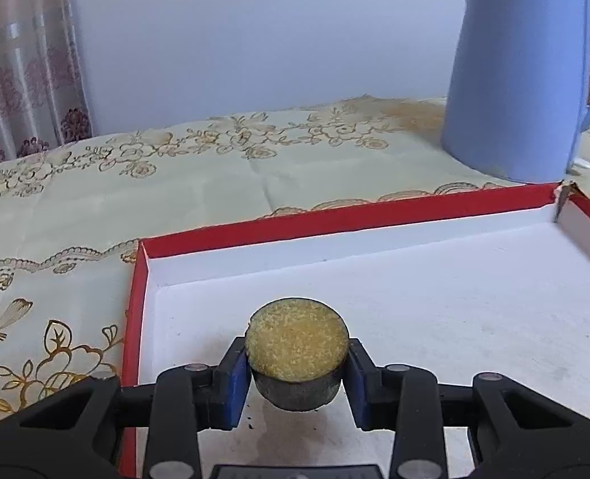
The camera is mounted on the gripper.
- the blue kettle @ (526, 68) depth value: 33 cm.
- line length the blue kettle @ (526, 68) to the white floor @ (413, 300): 26 cm.
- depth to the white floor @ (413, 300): 24 cm.
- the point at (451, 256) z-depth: 27 cm.
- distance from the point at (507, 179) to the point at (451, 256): 17 cm.
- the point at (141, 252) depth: 23 cm.
